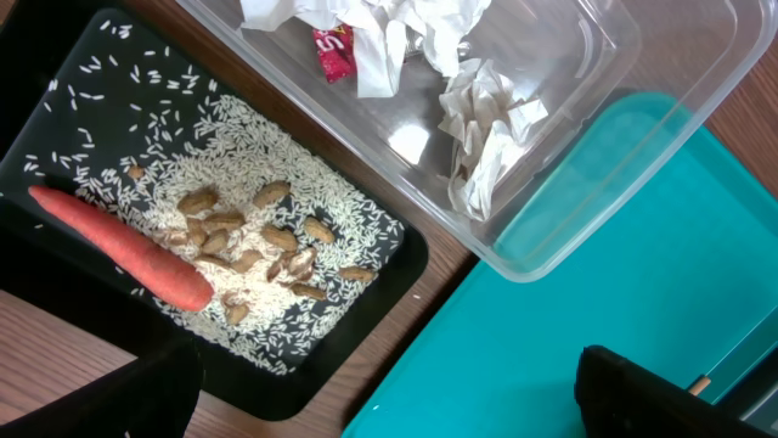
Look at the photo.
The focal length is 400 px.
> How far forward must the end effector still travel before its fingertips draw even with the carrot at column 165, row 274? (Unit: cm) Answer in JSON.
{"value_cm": 15.4}
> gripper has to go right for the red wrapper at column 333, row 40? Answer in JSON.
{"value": false}
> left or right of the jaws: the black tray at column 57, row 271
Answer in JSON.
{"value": "left"}
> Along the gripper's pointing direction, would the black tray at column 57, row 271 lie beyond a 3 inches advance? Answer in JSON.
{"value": true}
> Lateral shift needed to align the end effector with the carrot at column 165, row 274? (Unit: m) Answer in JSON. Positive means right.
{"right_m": -0.153}
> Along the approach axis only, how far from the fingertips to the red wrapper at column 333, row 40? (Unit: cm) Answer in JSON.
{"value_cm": 17.6}
